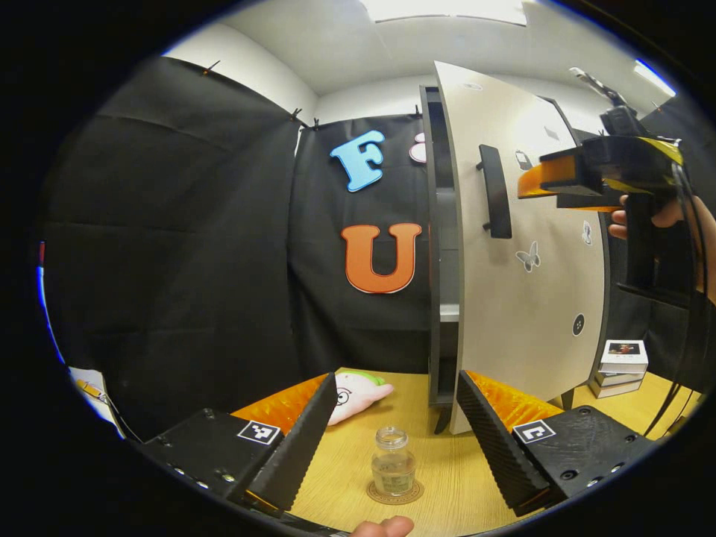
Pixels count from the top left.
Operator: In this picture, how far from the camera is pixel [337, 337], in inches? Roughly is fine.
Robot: The camera is 35 in from pixel [337, 337].
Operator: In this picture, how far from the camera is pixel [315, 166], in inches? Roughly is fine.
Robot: The camera is 37 in from pixel [315, 166].
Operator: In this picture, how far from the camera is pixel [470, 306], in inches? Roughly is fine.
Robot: The camera is 9 in from pixel [470, 306].
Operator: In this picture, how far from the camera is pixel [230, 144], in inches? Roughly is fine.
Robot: The camera is 27 in from pixel [230, 144].
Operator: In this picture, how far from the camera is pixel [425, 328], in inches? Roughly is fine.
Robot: The camera is 30 in from pixel [425, 328].
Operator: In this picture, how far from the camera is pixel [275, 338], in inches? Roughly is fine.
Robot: The camera is 33 in from pixel [275, 338].
